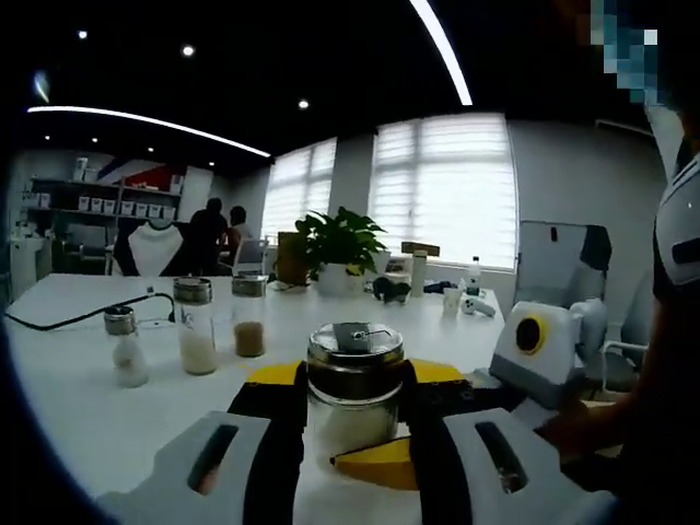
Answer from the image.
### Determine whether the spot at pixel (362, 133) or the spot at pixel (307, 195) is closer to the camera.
the spot at pixel (362, 133)

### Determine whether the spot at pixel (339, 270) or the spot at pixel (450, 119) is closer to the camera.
the spot at pixel (339, 270)

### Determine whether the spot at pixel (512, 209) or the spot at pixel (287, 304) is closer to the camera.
the spot at pixel (287, 304)

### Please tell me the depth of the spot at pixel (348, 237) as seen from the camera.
2.9 ft

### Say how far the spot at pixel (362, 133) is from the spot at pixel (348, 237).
8.4 ft

